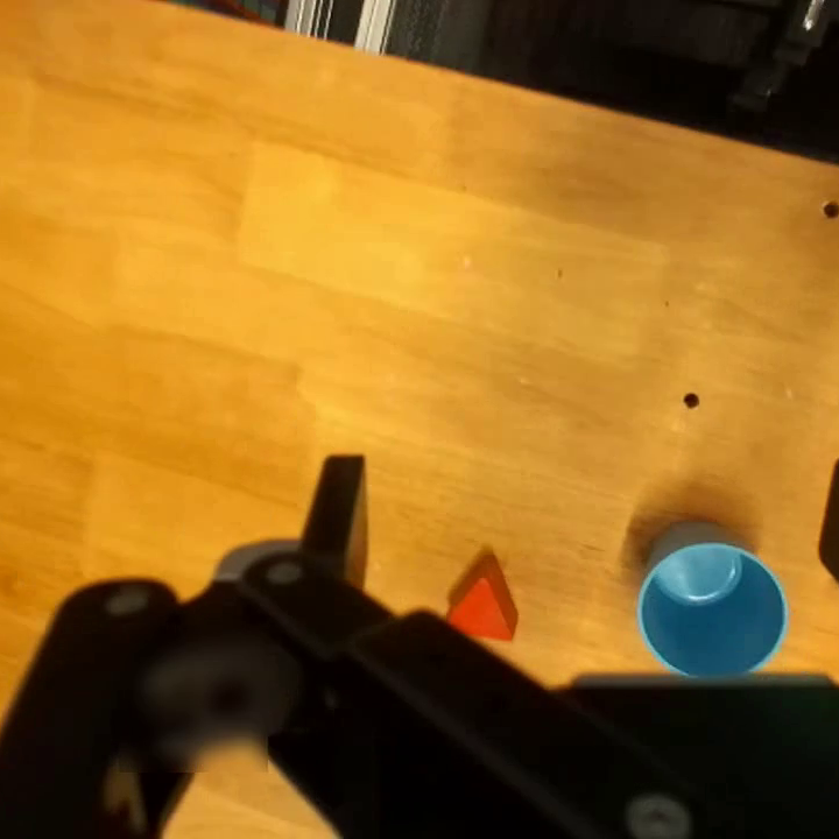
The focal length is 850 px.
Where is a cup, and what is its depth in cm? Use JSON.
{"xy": [712, 611], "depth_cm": 52.5}
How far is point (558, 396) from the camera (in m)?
0.542
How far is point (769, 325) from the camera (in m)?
0.508
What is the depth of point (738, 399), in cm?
51.9
